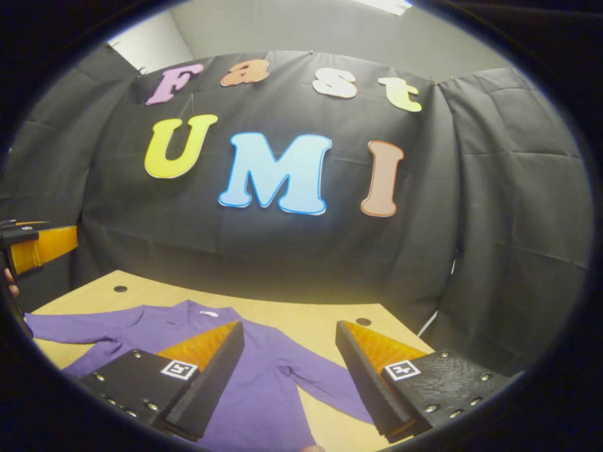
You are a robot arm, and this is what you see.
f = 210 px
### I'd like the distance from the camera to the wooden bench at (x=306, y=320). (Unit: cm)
Roughly 51.9 cm.

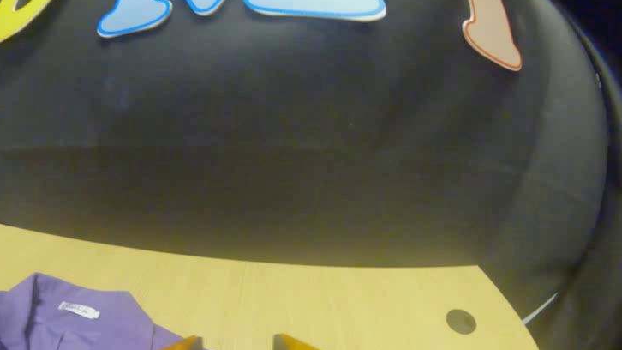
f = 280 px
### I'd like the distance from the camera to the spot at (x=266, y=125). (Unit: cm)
Roughly 30.1 cm.

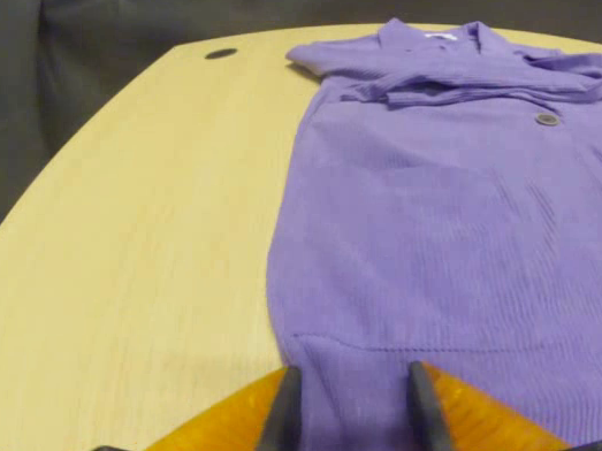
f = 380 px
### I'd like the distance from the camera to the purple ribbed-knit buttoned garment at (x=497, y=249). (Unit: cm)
Roughly 19.3 cm.

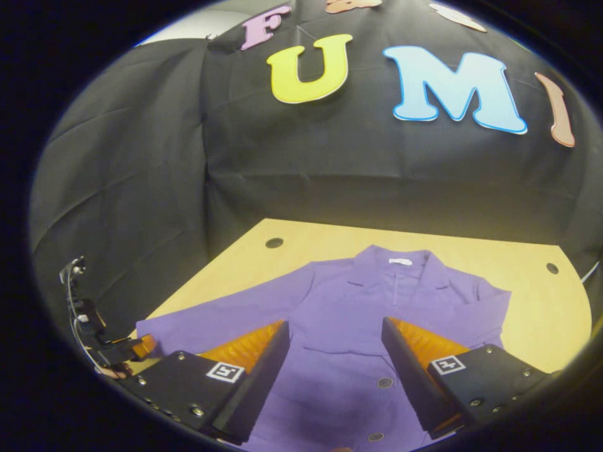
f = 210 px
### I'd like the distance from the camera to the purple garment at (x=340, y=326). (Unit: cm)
Roughly 28.4 cm.

